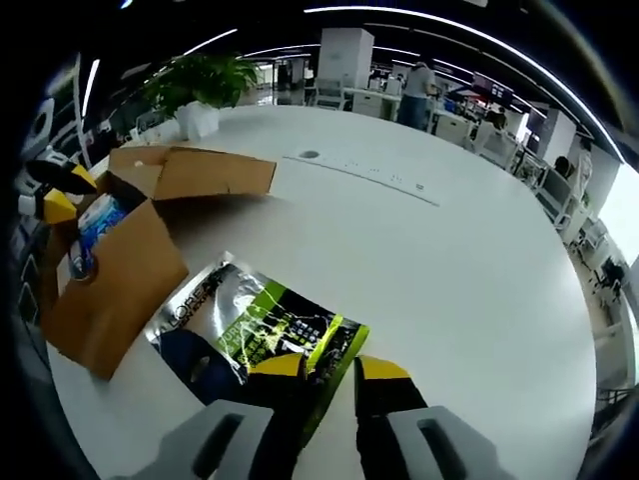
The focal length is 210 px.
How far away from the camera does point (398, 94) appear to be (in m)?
3.606

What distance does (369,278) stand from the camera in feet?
0.626

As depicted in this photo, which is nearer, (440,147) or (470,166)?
(470,166)

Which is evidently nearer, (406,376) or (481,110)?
(406,376)

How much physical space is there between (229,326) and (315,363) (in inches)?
2.82

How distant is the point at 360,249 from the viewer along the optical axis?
8.43 inches

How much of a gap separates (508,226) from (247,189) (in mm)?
433

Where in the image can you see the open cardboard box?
(110,265)

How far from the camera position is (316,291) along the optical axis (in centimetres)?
17.8

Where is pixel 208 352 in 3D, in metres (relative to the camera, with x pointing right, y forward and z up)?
(-0.092, 0.129, -0.071)

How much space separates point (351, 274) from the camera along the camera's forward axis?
19.2 centimetres

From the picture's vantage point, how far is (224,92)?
1.358ft

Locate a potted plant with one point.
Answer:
[200,85]

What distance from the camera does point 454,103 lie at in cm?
323.8

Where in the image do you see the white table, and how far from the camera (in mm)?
(439, 260), 213 mm

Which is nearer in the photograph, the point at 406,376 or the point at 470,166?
the point at 406,376

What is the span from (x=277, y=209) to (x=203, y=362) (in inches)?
7.43

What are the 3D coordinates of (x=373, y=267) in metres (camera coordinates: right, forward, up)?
(0.042, 0.200, -0.009)

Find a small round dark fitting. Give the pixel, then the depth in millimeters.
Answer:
[309,155], 369 millimeters

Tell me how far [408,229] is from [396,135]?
1.580 feet

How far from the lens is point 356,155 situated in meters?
0.387
